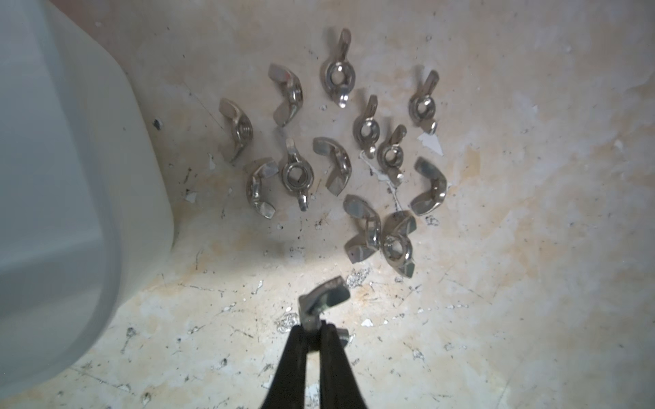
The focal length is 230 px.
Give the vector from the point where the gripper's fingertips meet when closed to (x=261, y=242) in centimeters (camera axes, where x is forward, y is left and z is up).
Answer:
(5.6, 3.8, 2.8)

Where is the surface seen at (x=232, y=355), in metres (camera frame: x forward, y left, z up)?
(0.155, 0.058, -0.095)

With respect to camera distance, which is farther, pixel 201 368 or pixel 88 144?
pixel 201 368

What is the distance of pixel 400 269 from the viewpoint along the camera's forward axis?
0.488ft

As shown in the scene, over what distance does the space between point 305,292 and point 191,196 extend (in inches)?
3.73

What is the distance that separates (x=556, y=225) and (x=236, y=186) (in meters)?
0.23

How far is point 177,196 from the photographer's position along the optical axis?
0.15 metres

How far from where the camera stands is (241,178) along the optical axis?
0.485 ft

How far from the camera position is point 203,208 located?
0.483ft

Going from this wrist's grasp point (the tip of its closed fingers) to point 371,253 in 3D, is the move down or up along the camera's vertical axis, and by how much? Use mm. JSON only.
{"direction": "up", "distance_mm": 20}

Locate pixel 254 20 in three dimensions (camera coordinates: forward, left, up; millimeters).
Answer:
(142, 40, 107)

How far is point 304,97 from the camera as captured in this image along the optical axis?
0.15 m

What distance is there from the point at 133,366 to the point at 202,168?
0.13 metres

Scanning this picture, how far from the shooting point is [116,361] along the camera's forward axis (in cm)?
14.9

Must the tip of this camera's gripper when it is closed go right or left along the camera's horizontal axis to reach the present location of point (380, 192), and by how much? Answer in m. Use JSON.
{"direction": "right", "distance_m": 0.041}

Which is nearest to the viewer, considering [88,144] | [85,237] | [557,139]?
[88,144]

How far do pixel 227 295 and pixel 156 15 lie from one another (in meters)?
0.17

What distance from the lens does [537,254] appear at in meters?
0.17

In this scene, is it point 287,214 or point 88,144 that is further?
point 287,214

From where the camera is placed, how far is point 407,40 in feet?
0.49

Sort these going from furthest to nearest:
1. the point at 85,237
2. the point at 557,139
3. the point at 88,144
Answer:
the point at 557,139
the point at 85,237
the point at 88,144

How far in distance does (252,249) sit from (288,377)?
0.10 metres

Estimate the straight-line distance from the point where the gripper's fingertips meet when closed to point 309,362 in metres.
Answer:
0.07

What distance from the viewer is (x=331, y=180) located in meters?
0.15

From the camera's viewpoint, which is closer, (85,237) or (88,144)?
(88,144)

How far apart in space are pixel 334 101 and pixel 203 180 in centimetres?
9.7

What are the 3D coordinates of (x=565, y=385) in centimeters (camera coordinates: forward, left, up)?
(17.6, -19.0, -13.0)
